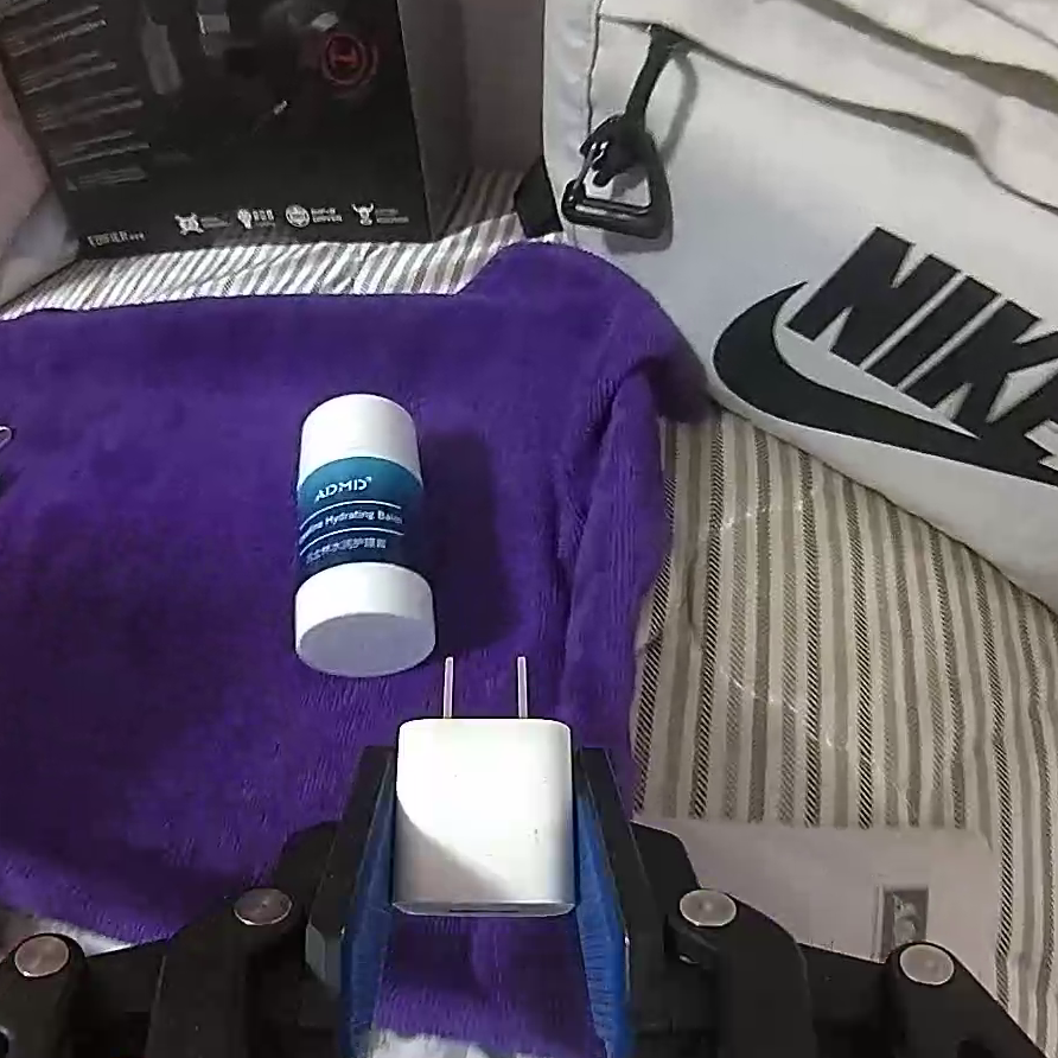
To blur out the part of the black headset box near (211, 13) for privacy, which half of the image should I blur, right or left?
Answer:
Left.
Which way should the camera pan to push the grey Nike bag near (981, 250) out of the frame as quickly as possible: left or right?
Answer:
Left.
